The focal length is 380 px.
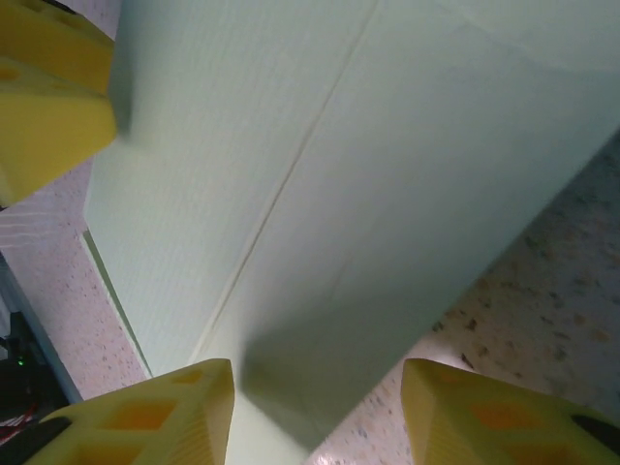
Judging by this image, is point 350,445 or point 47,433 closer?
point 47,433

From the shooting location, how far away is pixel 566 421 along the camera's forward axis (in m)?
0.062

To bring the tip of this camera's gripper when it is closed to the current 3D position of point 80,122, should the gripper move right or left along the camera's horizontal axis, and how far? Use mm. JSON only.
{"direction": "left", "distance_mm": 71}

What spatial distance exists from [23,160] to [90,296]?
0.722 ft

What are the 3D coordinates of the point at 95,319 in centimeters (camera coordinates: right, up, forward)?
(-16.5, -6.3, 28.7)

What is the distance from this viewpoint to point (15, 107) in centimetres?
9.7

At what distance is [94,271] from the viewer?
0.921ft

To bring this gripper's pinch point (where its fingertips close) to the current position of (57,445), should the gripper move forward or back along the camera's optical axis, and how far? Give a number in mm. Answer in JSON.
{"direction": "back", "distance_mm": 35}

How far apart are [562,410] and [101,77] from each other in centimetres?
17.9

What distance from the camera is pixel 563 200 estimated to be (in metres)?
0.082

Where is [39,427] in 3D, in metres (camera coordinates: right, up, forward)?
(-0.045, -0.032, 0.062)

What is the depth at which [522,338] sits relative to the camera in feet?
0.294

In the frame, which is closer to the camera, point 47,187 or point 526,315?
point 526,315

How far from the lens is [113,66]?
14.1cm

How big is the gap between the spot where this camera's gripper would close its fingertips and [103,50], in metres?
0.143

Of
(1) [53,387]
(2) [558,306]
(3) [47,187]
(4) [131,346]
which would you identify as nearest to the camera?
(2) [558,306]

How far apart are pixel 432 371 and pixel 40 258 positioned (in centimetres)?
43.2

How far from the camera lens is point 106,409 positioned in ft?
0.222

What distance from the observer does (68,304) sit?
0.332 metres

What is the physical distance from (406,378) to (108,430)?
2.49 inches

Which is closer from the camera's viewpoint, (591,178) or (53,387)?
(591,178)

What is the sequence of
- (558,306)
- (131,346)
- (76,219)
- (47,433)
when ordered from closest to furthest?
(47,433), (558,306), (131,346), (76,219)

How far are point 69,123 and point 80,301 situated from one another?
0.247 meters

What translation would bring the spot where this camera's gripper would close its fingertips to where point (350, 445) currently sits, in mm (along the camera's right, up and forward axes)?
(12, -37, 35)

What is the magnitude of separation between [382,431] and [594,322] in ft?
0.228

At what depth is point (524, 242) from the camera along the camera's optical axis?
0.287 feet

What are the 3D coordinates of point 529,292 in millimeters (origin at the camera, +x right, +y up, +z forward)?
(51, -13, 88)
